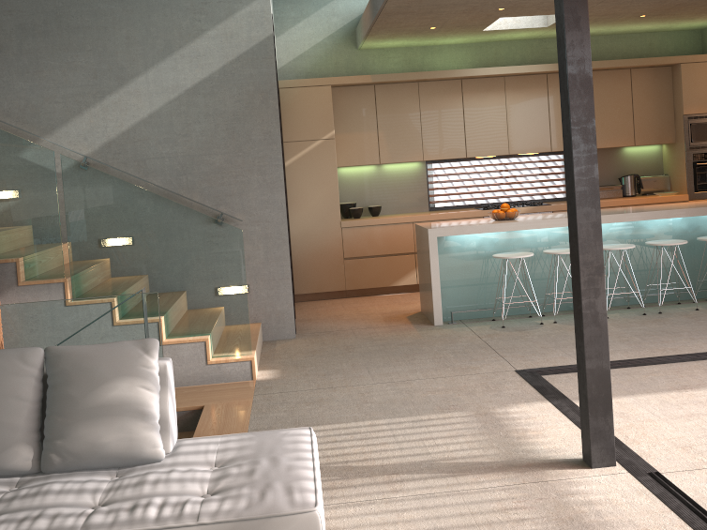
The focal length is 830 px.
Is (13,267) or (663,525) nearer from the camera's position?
(663,525)

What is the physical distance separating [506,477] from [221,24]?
16.1ft

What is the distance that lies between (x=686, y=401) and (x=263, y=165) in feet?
13.5

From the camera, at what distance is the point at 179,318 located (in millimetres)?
6215

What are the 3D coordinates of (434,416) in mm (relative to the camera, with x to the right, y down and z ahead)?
(484, 899, 5014)

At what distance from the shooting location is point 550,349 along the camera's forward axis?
6474mm

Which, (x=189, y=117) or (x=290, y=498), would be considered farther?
(x=189, y=117)

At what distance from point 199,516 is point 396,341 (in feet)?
14.5

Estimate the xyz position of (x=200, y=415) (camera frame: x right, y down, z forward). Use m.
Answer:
(-1.03, 1.00, 5.67)

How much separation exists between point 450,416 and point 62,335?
226 cm

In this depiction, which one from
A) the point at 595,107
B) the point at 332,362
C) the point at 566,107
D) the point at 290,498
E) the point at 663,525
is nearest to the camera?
the point at 290,498

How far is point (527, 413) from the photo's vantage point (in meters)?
4.95

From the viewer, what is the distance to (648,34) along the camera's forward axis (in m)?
10.3

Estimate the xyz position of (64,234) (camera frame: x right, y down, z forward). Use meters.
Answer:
(-2.56, -0.27, 7.38)

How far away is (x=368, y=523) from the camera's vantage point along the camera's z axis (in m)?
3.62

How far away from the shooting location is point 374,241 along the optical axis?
31.7ft

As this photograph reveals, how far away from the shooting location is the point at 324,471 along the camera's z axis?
4.27 meters

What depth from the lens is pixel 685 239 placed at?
7995 mm

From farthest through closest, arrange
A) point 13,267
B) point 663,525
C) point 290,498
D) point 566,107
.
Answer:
point 13,267 > point 566,107 > point 663,525 > point 290,498

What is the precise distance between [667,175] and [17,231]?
7.72 m

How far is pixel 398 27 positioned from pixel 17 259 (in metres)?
4.58

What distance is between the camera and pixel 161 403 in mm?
3559

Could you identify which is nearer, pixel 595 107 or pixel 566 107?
pixel 566 107
